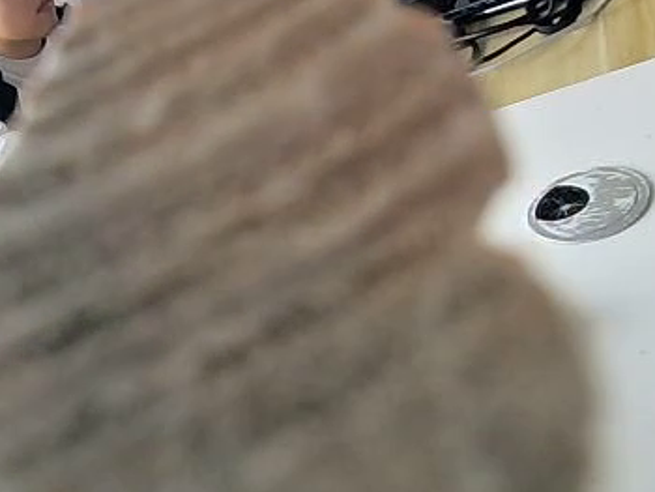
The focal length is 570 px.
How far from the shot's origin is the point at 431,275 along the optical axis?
63 mm

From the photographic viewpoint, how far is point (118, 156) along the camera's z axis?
0.202 ft

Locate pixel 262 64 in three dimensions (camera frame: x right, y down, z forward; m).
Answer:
(-0.008, -0.021, 0.067)

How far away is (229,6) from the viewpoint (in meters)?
0.07

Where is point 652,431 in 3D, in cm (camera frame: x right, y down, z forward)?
(12.5, 7.3, 24.3)

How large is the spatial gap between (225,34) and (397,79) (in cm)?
2.1

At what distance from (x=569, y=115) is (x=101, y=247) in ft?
1.31

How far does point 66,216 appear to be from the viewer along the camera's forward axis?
59 mm

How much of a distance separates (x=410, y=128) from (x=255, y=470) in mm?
41

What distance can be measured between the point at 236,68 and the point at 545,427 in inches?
2.00

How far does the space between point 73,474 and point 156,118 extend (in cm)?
3.9

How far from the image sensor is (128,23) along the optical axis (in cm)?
7.0

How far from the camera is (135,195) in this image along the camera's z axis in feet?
0.20

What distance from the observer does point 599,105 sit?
15.67 inches

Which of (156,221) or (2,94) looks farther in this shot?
(2,94)

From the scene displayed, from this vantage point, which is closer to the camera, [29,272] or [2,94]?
[29,272]

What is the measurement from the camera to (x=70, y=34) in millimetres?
70

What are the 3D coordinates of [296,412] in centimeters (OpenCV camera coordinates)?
(-0.3, 1.7, 5.6)

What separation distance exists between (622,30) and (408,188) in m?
0.47

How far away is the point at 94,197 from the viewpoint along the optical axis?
0.06 m
